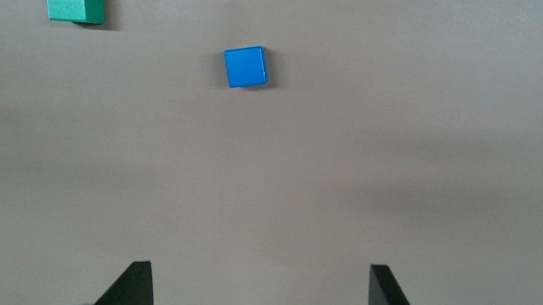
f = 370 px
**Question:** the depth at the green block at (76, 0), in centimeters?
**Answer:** About 46.4 cm

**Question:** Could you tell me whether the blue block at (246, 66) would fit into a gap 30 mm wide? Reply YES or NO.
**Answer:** NO

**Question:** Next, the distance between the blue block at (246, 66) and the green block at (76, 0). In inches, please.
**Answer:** About 9.0 in

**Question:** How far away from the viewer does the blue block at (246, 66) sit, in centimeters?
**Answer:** About 48.8 cm

